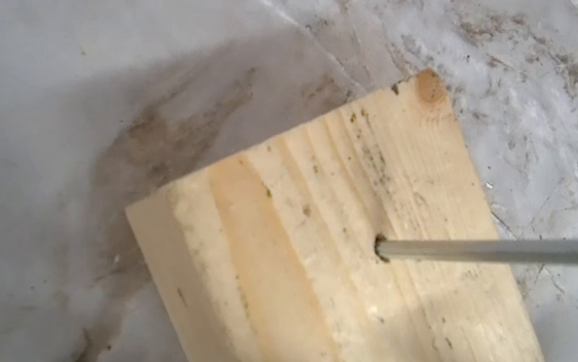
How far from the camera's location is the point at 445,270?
0.113m

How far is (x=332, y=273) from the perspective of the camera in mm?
97

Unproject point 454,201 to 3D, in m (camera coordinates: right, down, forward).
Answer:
(0.040, 0.005, 0.117)

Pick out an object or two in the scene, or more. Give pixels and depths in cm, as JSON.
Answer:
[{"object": "wooden board", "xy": [345, 302], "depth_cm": 9.8}]

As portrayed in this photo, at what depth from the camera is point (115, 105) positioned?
0.385 ft

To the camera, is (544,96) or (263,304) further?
(544,96)

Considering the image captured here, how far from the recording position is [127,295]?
0.372 feet

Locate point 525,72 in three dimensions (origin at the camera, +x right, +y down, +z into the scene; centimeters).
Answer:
(9.8, -4.2, 20.5)

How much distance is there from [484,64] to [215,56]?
0.114 meters

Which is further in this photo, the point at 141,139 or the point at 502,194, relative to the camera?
the point at 502,194

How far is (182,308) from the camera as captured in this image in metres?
0.103

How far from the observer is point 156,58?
124mm

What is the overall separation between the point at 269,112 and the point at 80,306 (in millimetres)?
69

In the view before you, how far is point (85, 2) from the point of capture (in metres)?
0.117

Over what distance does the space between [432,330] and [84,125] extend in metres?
0.092

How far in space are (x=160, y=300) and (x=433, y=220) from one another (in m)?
0.068

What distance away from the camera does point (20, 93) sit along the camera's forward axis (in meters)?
0.107

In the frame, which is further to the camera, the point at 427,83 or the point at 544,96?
the point at 544,96
